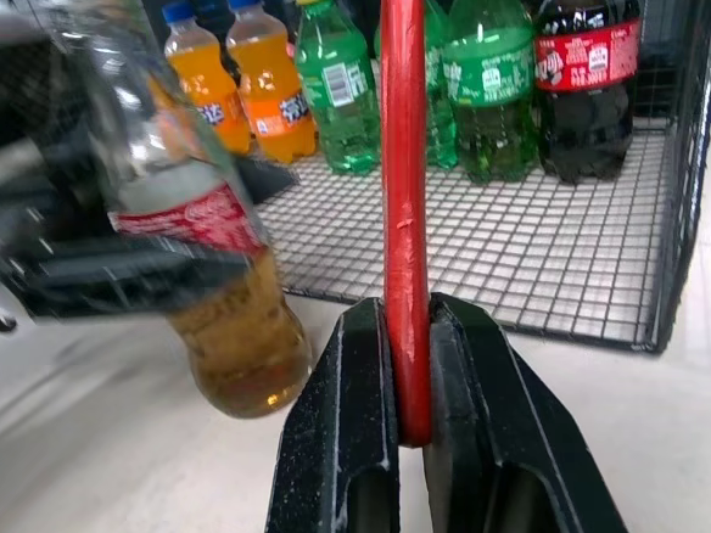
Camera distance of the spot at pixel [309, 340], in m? I'd estimate 0.256 m.
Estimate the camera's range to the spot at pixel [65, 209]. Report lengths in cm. Approximately 17.9 cm.
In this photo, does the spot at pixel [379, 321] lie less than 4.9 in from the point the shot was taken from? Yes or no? yes
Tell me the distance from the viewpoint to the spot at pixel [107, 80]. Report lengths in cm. Roughly 15.5 cm.
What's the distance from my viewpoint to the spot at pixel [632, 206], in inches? The spot at pixel [632, 206] sits about 11.7 in away.
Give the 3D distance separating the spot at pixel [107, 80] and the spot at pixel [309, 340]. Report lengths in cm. It comes to 15.3 cm.
